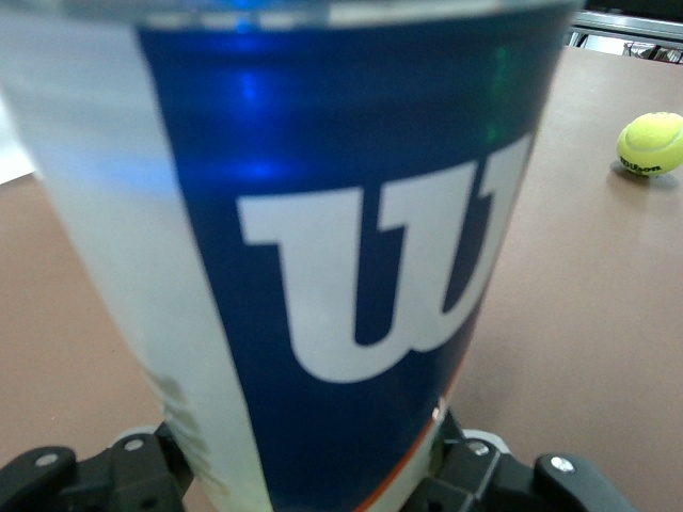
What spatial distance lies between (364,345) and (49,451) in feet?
0.287

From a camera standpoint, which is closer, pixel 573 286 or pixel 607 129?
pixel 573 286

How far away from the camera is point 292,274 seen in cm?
6.6

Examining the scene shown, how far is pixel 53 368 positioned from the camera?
0.778ft

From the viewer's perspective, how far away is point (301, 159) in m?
0.057

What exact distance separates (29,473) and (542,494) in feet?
0.400

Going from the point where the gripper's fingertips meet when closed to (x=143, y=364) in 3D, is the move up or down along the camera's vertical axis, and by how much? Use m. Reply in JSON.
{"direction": "up", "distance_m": 0.039}

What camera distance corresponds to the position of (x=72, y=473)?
102 millimetres

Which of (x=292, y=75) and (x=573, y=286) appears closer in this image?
(x=292, y=75)

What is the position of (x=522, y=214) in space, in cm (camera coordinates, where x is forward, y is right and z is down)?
(39.0, 16.8, -4.3)

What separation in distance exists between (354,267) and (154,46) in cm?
4.1

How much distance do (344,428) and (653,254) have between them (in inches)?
14.86

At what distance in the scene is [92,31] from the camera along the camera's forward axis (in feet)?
0.160

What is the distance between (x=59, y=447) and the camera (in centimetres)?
10.7

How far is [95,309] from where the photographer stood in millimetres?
272

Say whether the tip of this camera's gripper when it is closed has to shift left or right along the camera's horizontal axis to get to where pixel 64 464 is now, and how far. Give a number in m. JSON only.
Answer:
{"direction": "left", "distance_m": 0.058}

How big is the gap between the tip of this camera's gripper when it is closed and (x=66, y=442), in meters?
0.139

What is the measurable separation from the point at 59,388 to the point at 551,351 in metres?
0.295

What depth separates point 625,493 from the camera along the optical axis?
201 millimetres

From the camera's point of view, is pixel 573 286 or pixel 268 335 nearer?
pixel 268 335

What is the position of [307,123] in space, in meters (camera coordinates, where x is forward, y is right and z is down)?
(0.054, -0.005, -0.018)

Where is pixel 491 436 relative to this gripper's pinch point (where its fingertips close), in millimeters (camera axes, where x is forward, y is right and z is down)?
(17, 75, 16)

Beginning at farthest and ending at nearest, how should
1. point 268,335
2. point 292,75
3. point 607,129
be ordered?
point 607,129
point 268,335
point 292,75

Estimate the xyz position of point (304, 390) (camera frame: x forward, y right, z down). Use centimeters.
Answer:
(8.0, -0.8, 2.5)

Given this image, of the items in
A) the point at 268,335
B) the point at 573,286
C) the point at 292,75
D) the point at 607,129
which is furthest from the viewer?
the point at 607,129

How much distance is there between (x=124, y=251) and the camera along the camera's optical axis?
66 mm

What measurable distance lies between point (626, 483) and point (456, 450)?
0.507 feet
